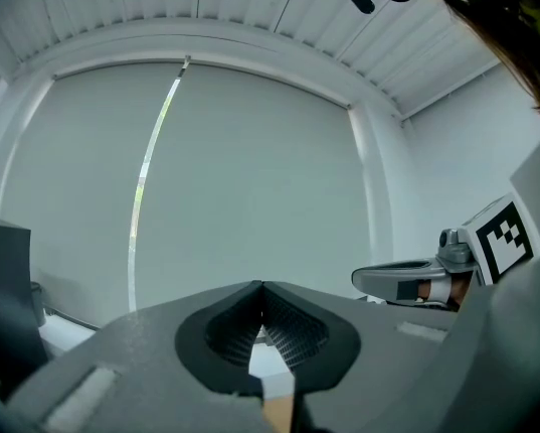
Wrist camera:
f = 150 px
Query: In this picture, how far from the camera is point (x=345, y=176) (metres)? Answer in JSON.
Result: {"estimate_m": 1.232}
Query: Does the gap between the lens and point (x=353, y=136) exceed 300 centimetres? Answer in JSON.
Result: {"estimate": false}
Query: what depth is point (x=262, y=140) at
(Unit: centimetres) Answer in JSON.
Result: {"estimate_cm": 98.8}
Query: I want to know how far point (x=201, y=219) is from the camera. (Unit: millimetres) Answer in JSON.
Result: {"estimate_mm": 787}
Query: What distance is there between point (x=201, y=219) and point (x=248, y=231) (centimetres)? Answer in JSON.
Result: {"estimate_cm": 27.7}
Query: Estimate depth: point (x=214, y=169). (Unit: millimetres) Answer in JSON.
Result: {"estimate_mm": 845}
